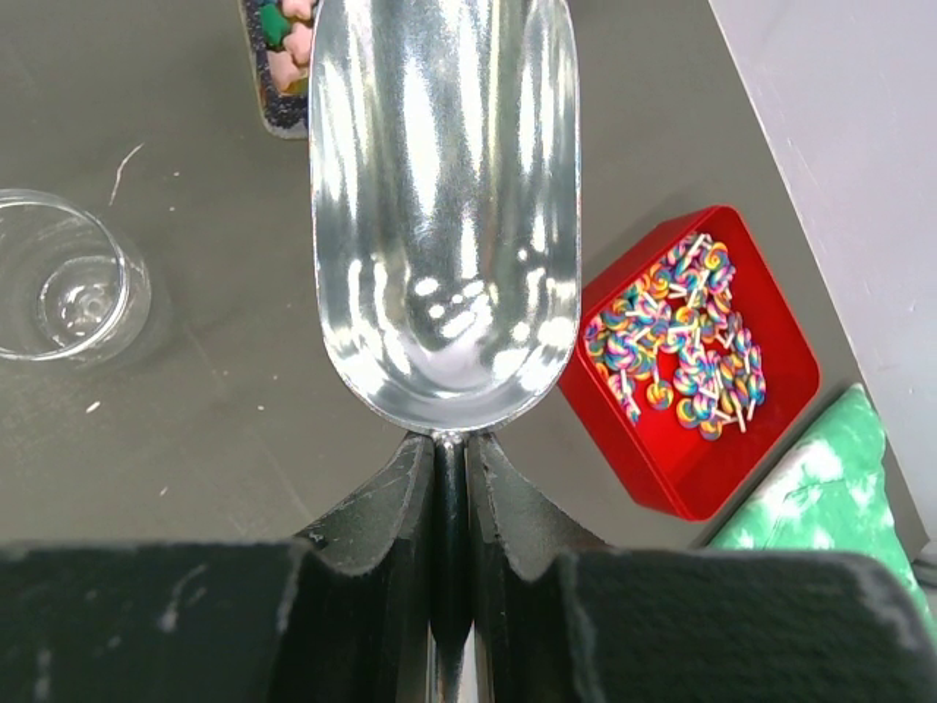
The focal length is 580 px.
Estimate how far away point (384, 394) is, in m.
0.127
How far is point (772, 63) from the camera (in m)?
0.502
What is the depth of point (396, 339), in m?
0.126
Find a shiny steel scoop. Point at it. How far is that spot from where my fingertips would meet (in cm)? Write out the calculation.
Where the fingertips would meet: at (454, 434), depth: about 14.9 cm
Shiny steel scoop: at (444, 101), depth: about 11.7 cm
Forward = object depth - fingertip depth = 11.7 - 14.9 = -3.2 cm
Right of the fingertips: about -0.1 cm
Down from the fingertips: about -7.2 cm
Distance = sqrt(forward^2 + right^2 + down^2) = sqrt((-3.2)^2 + (-0.1)^2 + (-7.2)^2) = 7.9 cm
